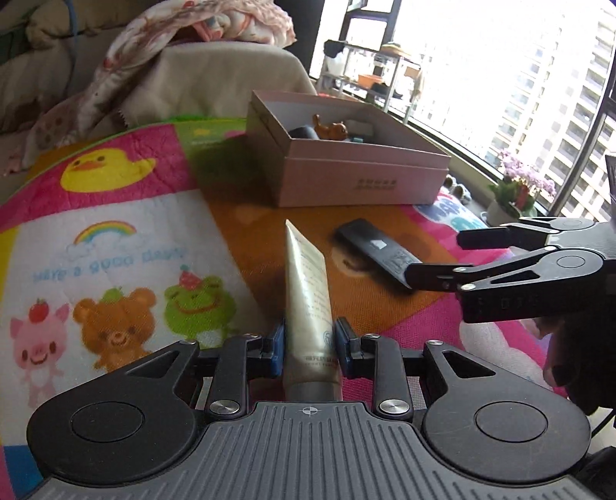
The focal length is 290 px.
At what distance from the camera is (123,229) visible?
0.660 ft

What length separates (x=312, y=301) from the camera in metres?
0.14

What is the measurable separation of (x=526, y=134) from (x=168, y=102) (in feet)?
7.78

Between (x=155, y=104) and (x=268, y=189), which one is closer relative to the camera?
(x=268, y=189)

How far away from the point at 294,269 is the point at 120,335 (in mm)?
112

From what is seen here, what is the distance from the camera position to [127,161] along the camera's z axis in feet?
0.93

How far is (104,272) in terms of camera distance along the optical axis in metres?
0.17

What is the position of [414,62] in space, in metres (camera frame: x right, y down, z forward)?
(0.813, -1.477, 1.753)

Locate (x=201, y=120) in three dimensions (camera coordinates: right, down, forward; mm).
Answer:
(-172, -215, 408)

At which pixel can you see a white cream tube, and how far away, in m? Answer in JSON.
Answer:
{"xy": [307, 296], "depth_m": 0.136}

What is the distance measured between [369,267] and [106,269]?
20.2 centimetres

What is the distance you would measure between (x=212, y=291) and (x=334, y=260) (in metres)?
0.10

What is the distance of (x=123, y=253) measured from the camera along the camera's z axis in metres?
0.18

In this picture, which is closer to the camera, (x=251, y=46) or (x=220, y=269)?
(x=220, y=269)

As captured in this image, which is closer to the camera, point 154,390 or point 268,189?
point 154,390

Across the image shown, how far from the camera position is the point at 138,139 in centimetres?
32.9

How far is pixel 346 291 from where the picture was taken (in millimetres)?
206

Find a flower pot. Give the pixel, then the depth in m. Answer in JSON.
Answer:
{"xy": [512, 200], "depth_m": 1.375}

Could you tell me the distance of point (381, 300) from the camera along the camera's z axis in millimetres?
205
